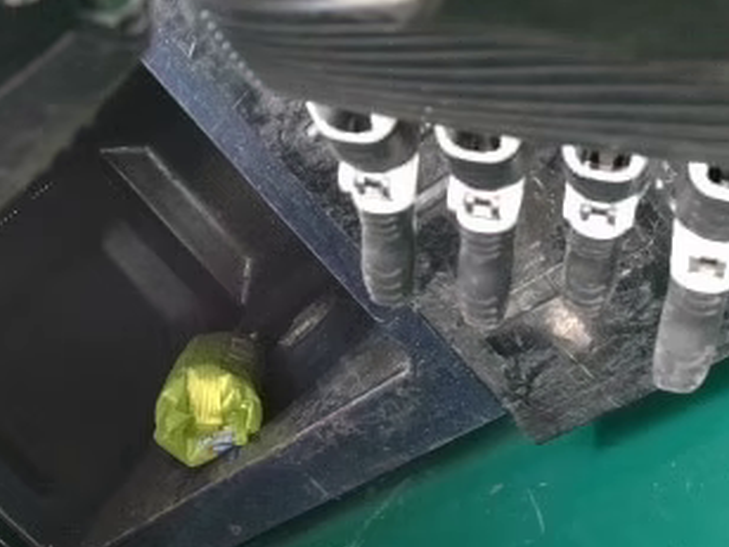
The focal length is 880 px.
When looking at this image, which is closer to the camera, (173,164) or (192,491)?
(192,491)

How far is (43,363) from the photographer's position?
1.871ft

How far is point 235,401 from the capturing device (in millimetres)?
431

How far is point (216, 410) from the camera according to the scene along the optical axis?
0.43 metres

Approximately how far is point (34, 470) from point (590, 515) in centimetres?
38.0

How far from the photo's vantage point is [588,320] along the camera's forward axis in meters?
0.26

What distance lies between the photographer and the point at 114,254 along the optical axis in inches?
25.96

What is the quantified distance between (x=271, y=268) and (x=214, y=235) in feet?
0.18

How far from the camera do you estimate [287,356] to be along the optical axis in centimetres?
48.8

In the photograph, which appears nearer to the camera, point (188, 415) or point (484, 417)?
point (484, 417)

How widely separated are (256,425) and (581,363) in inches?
8.20

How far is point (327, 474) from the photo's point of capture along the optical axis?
0.38m

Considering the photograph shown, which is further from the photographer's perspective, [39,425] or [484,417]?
[39,425]

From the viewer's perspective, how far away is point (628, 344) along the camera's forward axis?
0.26 m

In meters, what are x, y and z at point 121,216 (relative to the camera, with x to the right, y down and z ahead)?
(-0.185, -0.044, 0.672)

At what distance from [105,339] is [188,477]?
0.649ft

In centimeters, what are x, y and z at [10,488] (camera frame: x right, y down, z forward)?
(-21.4, 12.2, 50.4)

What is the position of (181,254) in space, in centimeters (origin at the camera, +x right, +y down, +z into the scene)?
(-14.2, -1.6, 68.5)

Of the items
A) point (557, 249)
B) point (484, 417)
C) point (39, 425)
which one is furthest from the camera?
point (39, 425)

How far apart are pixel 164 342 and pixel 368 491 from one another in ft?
0.99

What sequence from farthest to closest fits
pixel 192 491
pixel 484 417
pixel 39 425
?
1. pixel 39 425
2. pixel 192 491
3. pixel 484 417

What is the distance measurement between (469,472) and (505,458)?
19 mm

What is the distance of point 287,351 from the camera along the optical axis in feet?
1.62
